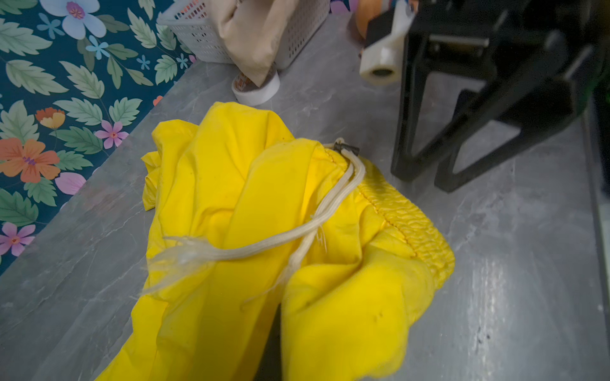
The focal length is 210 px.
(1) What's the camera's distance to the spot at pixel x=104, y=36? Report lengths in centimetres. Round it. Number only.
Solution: 44
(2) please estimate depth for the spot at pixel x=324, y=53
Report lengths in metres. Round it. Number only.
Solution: 0.42
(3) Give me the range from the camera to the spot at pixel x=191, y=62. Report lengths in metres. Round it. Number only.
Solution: 0.60
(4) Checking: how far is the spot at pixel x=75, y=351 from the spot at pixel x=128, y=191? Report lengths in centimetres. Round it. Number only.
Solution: 22
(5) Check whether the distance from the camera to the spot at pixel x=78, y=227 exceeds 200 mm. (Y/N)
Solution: Y
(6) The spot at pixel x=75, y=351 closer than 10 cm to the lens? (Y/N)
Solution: N
